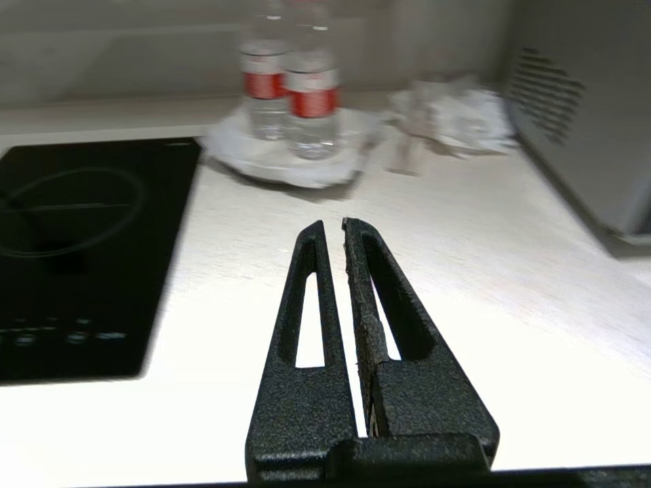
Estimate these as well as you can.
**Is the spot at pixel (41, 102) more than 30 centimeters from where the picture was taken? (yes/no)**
Yes.

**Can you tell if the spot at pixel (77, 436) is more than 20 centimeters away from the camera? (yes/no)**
Yes.

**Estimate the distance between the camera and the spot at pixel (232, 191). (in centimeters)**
57.2

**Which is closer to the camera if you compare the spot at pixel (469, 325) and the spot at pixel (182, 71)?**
spot at pixel (469, 325)

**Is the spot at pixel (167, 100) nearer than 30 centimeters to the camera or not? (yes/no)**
No.

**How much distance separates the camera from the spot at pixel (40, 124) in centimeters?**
69.6

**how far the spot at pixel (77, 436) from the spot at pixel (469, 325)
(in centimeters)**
33.8

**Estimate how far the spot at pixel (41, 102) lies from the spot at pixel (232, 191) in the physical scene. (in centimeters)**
38.9

